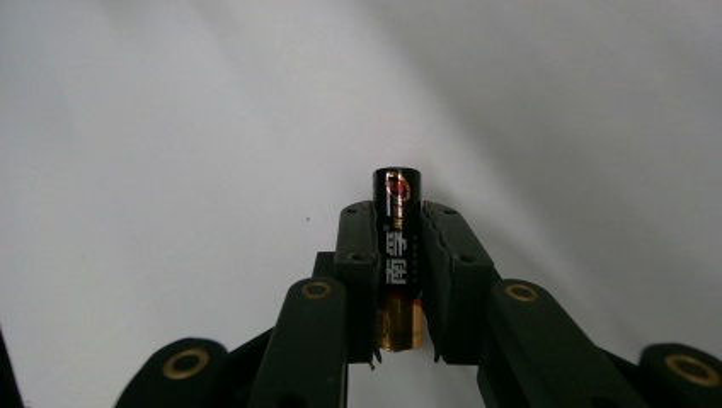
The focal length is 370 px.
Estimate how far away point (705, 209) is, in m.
0.103
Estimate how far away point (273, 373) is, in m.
0.052
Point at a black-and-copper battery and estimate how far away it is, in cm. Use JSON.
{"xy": [397, 181], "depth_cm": 9.4}
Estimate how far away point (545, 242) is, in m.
0.110
